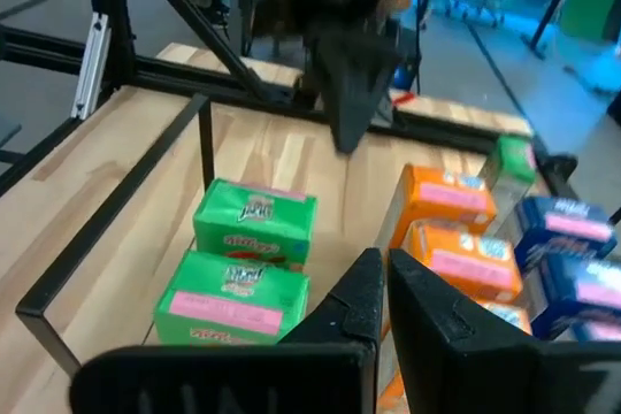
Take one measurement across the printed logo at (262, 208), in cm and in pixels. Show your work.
Real size ≈ 1.9 cm
Opposite edges: (243, 208), (273, 208)
Size in the image = 273 - 243 = 30 px
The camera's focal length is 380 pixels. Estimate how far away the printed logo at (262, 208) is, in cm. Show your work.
Depth = focal length × real size / size in the image = 380 × 1.9 / 30 = 24.1 cm
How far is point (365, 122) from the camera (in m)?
0.257
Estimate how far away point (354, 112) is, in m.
0.254
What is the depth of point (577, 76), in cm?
397.1
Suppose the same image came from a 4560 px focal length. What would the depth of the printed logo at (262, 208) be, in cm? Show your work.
Depth = focal length × real size / size in the image = 4560 × 1.9 / 30 = 288.8 cm
